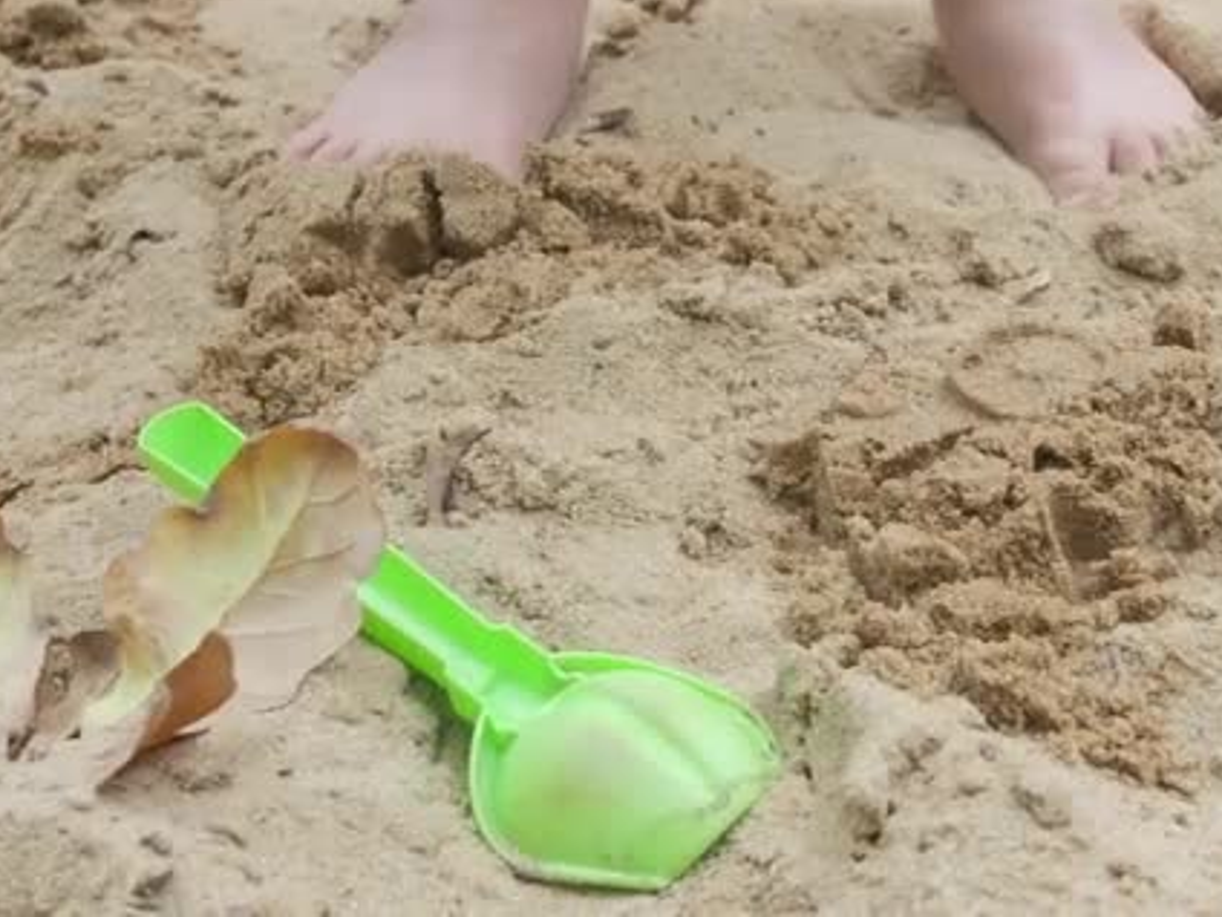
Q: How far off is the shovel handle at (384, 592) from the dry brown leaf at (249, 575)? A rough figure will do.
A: 2 inches
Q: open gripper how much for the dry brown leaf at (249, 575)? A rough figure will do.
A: 2 inches
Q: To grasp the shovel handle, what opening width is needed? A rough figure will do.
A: 1 inch
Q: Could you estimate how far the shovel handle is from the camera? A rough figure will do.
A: 36 inches
